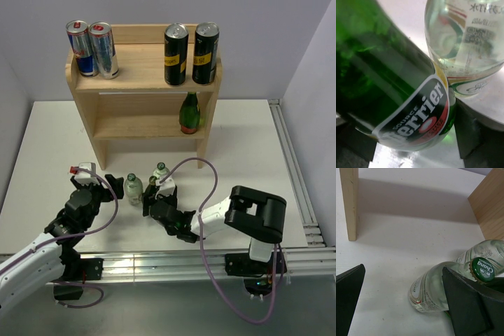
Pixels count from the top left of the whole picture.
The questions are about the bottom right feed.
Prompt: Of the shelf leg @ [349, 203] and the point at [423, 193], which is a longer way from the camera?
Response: the point at [423, 193]

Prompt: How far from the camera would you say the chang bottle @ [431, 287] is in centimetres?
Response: 18.8 cm

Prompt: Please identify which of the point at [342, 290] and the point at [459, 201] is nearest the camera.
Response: the point at [342, 290]

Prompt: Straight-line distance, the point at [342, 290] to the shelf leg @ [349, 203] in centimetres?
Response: 14.2 cm

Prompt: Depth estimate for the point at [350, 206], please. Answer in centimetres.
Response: 19.4 cm

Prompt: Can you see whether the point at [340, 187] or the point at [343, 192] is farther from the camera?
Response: the point at [340, 187]

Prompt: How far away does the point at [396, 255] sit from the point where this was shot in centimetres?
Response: 29.7 cm

